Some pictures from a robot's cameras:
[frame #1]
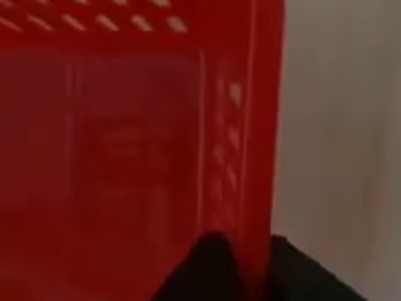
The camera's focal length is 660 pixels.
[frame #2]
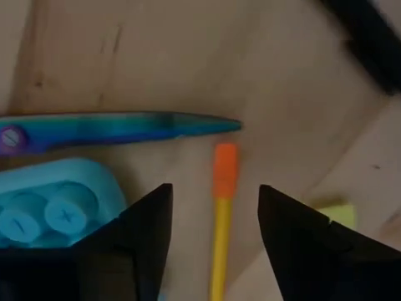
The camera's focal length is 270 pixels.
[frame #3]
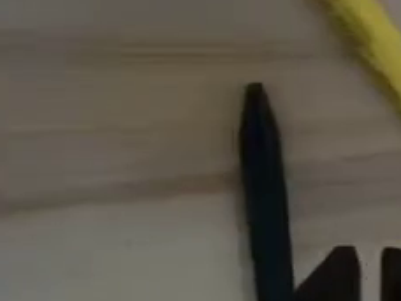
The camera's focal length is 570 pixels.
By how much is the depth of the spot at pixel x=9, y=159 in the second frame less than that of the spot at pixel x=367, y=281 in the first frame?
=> 33 mm
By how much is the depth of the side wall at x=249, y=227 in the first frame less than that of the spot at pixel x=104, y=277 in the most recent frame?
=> 55 mm
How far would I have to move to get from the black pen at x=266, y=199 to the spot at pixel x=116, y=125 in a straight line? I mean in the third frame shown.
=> 38 mm
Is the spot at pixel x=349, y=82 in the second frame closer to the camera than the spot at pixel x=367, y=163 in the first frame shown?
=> Yep
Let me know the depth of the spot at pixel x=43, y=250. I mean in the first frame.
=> 146 mm
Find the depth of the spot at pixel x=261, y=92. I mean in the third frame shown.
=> 130 mm
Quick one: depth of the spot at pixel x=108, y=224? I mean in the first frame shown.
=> 143 mm
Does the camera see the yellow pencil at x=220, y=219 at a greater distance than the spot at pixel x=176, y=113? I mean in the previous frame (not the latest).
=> Yep
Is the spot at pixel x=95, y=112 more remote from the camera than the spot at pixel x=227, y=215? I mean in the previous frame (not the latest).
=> Nope
